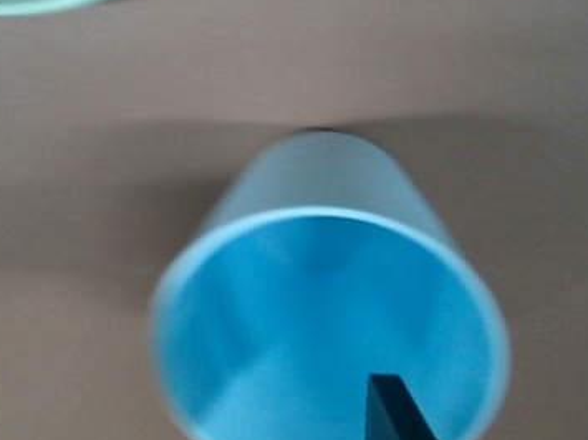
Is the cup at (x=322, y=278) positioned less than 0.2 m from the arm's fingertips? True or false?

true

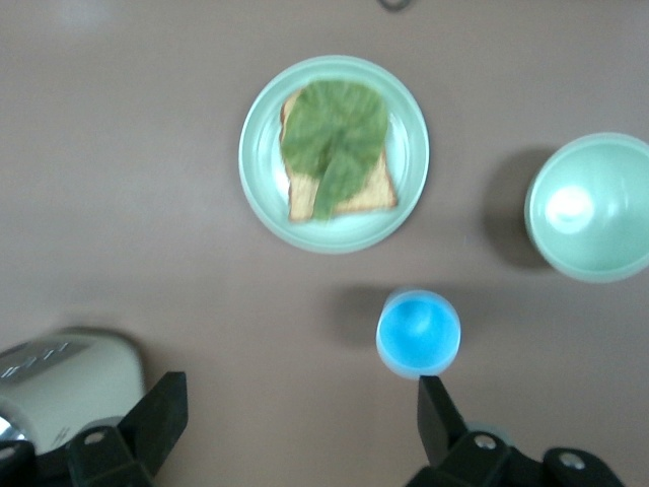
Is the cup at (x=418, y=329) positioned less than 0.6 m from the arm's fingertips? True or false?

true

